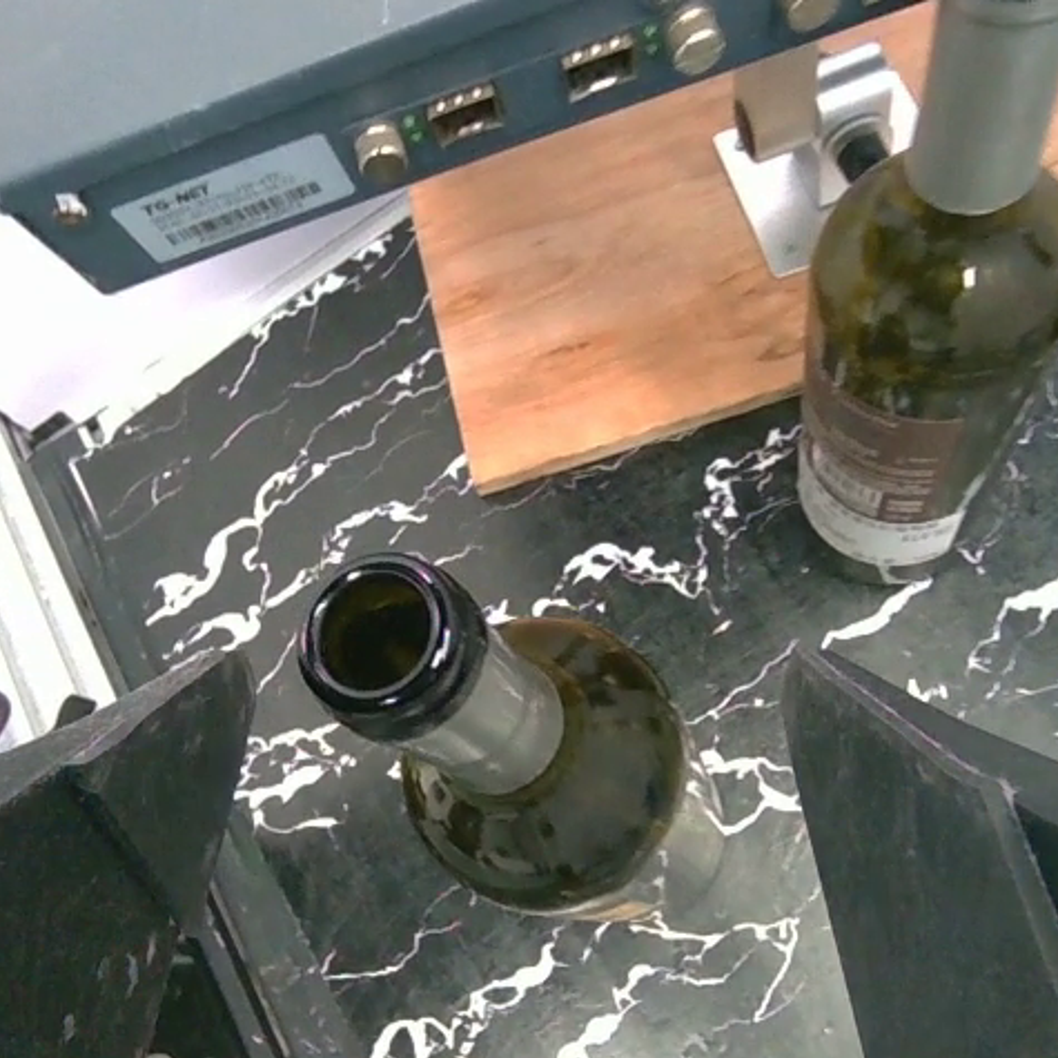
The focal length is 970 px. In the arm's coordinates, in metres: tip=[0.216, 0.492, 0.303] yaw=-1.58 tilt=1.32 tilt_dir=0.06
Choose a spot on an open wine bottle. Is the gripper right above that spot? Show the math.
Open wine bottle: at (540, 747)
Going straight down, the gripper lands at: (591, 758)
Gap right in the picture: about -0.007 m
Gap up in the picture: about -0.002 m
Picture right, in the arm's axes = (cos(yaw), sin(yaw)) = (cos(-1.58), sin(-1.58)) = (-0.009, -1.000)
Picture up, in the arm's axes = (-sin(yaw), cos(yaw)) = (1.000, -0.009)
Move = gap right * picture right + gap up * picture up = -0.007 * (-0.009, -1.000) + (-0.002) * (1.000, -0.009) = (-0.002, 0.007) m
Goal = tip + move = (0.216, 0.492) + (-0.002, 0.007) = (0.214, 0.499) m
Length of the move = sqrt((-0.002)^2 + 0.007^2) = 0.007 m
Lined up (within 0.02 m)? 0.007 < 0.02, so yes
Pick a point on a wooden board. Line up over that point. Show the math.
Wooden board: at (651, 290)
Going straight down, the gripper lands at: (591, 758)
Gap right in the picture: about 0.007 m
Gap up in the picture: about 0.277 m
Picture right, in the arm's axes = (cos(yaw), sin(yaw)) = (cos(-1.58), sin(-1.58)) = (-0.009, -1.000)
Picture up, in the arm's axes = (-sin(yaw), cos(yaw)) = (1.000, -0.009)
Move = gap right * picture right + gap up * picture up = 0.007 * (-0.009, -1.000) + 0.277 * (1.000, -0.009) = (0.277, -0.009) m
Goal = tip + move = (0.216, 0.492) + (0.277, -0.009) = (0.493, 0.483) m
Length of the move = sqrt(0.277^2 + (-0.009)^2) = 0.277 m
Already lined up (within 0.02 m)? 0.277 >= 0.02, so no
